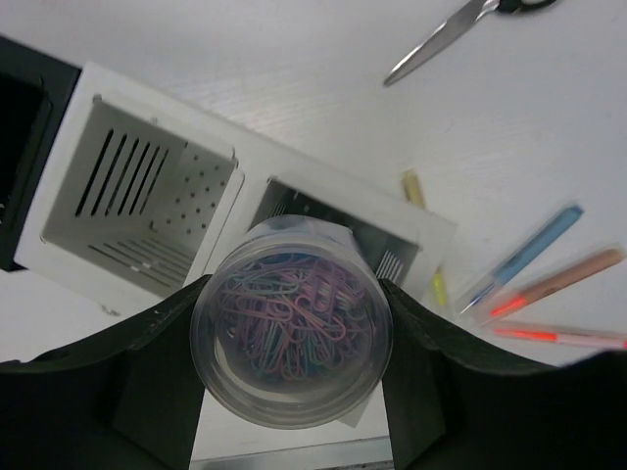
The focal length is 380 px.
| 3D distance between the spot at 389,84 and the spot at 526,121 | 106 mm |
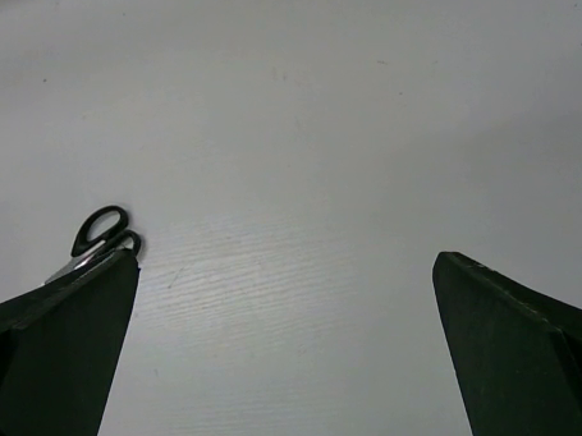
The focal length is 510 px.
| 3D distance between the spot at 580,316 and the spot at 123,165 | 439 mm |
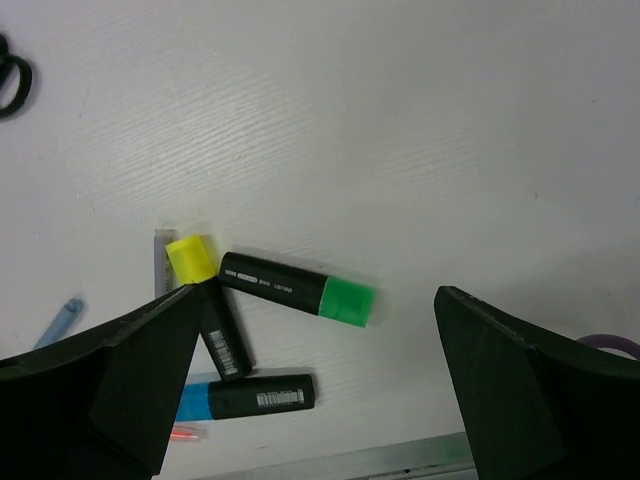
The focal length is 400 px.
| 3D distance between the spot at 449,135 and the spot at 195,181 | 171 mm |
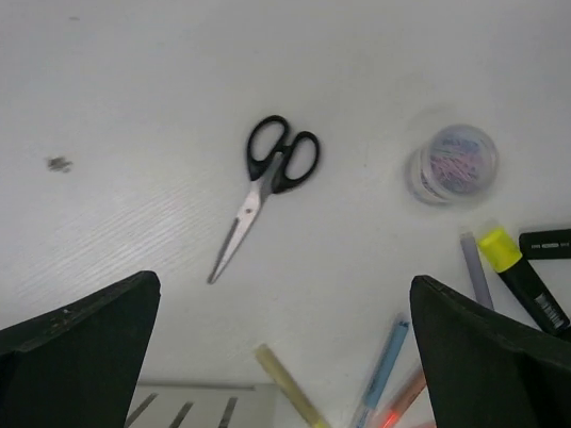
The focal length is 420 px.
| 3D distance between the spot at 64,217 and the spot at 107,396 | 298 mm |
